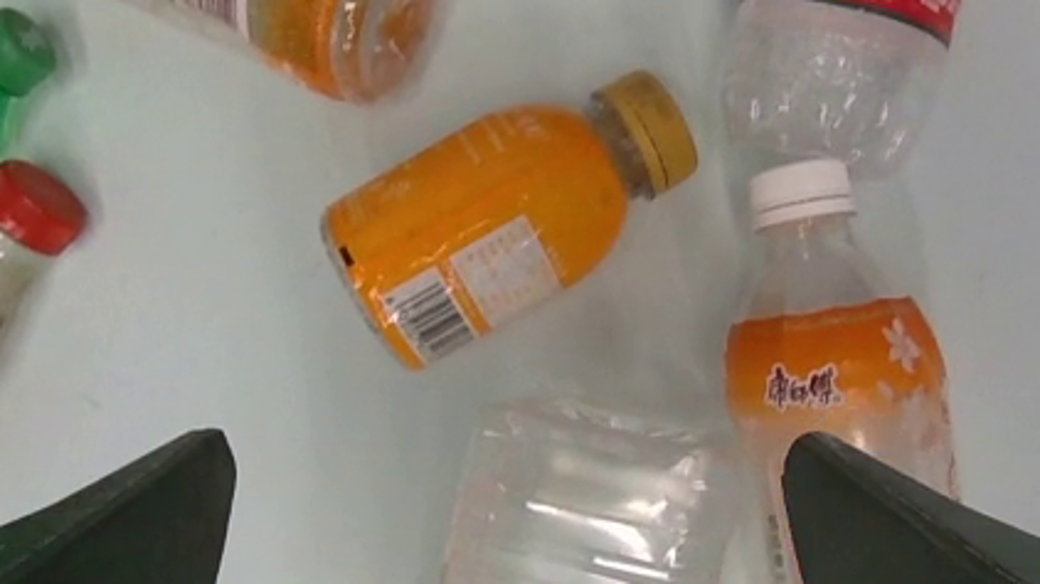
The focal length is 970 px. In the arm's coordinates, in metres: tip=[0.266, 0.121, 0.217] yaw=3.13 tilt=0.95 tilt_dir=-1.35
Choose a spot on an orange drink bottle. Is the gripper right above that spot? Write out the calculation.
Orange drink bottle: pixel (834, 356)
Where the gripper would land: (693, 404)
Offset right in the picture ≈ 0.048 m
Offset up in the picture ≈ 0.016 m
Picture right, in the arm's axes = (cos(yaw), sin(yaw)) = (cos(3.13), sin(3.13)) = (-1.000, 0.012)
Picture up, in the arm's axes = (-sin(yaw), cos(yaw)) = (-0.012, -1.000)
Move = offset right × picture right + offset up × picture up = 0.048 × (-1.000, 0.012) + 0.016 × (-0.012, -1.000) = (-0.048, -0.015) m
Goal = tip + move = (0.266, 0.121) + (-0.048, -0.015) = (0.218, 0.106) m
Distance to move = √((-0.048)² + (-0.015)²) = 0.050 m
Lined up (within 0.02 m)? 0.050 ≥ 0.02, so no
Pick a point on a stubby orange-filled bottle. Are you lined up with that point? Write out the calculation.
Stubby orange-filled bottle: pixel (499, 215)
Where the gripper would land: (693, 404)
Offset right in the picture ≈ -0.047 m
Offset up in the picture ≈ 0.058 m
Picture right, in the arm's axes = (cos(yaw), sin(yaw)) = (cos(3.13), sin(3.13)) = (-1.000, 0.012)
Picture up, in the arm's axes = (-sin(yaw), cos(yaw)) = (-0.012, -1.000)
Move = offset right × picture right + offset up × picture up = -0.047 × (-1.000, 0.012) + 0.058 × (-0.012, -1.000) = (0.046, -0.059) m
Goal = tip + move = (0.266, 0.121) + (0.046, -0.059) = (0.312, 0.062) m
Distance to move = √(0.046² + (-0.059)²) = 0.075 m
Lined up (within 0.02 m)? 0.075 ≥ 0.02, so no
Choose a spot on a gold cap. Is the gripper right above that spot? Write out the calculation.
Gold cap: pixel (641, 102)
Where the gripper would land: (693, 404)
Offset right in the picture ≈ -0.008 m
Offset up in the picture ≈ 0.096 m
Picture right, in the arm's axes = (cos(yaw), sin(yaw)) = (cos(3.13), sin(3.13)) = (-1.000, 0.012)
Picture up, in the arm's axes = (-sin(yaw), cos(yaw)) = (-0.012, -1.000)
Move = offset right × picture right + offset up × picture up = -0.008 × (-1.000, 0.012) + 0.096 × (-0.012, -1.000) = (0.007, -0.096) m
Goal = tip + move = (0.266, 0.121) + (0.007, -0.096) = (0.273, 0.025) m
Distance to move = √(0.007² + (-0.096)²) = 0.096 m
Lined up (within 0.02 m)? 0.096 ≥ 0.02, so no
